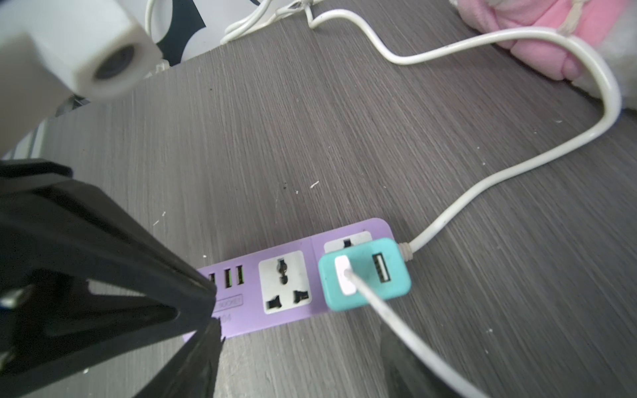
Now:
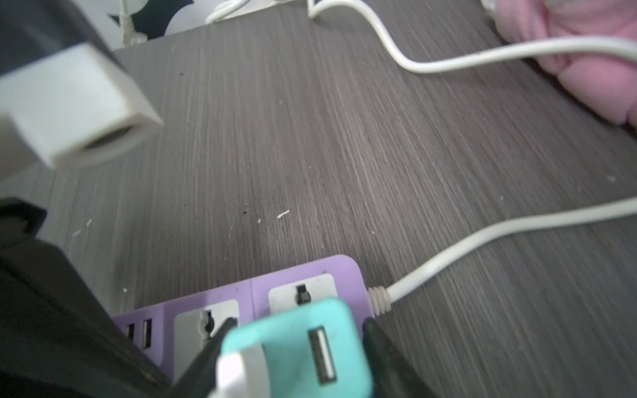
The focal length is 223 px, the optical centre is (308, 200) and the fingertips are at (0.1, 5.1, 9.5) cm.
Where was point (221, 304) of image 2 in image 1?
[290, 254]
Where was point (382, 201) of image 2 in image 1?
[388, 163]
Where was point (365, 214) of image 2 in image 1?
[377, 174]
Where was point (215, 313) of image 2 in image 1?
[286, 260]
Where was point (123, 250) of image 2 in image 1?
[195, 228]
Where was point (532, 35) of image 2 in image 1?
[486, 23]
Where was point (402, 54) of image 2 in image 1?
[391, 52]
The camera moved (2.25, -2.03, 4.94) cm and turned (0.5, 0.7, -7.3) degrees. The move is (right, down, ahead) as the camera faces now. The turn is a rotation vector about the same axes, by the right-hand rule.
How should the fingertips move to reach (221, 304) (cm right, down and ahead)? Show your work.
In image 1: (290, 254)
Lens distortion: small
With the camera's turn undone = (290, 254) rotated by (-0.5, -0.7, 7.3) degrees = (280, 253)
Parallax in x = 280 - 221 = 59 px
Pixels from centre = 280 - 308 = -28 px
Depth = (focal length * move right - pixels from centre * move ahead) / parallax = (223 * 2.25 - (-28) * 4.94) / 59 = (501.75 - (-138.32)) / 59 = 640.07 / 59 = 10.8 cm
Right of the camera ~ -4.2 cm
Down from the camera ~ 4.7 cm
Offset = (right, down, depth) - fingertips = (-4.2, 4.7, 10.8) - (0.1, 5.1, 9.5) = (-4.3, -0.4, 1.3) cm
Between the fingers? maybe
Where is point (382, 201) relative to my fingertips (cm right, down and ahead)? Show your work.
In image 1: (388, 163)
Lens distortion: small, but non-square pixels can throw off triangulation
Estimated depth ~ 15.3 cm
Right of the camera = (x - centre x) * depth / focal length = (382 - 308) * 15.3 / 223 = 5.1 cm
Down from the camera = (y - centre y) * depth / focal length = (201 - 200) * 15.3 / 223 = 0.1 cm
Offset = (right, down, depth) - fingertips = (5.1, 0.1, 15.3) - (0.1, 5.1, 9.5) = (5.0, -5.0, 5.8) cm
Between the fingers? no
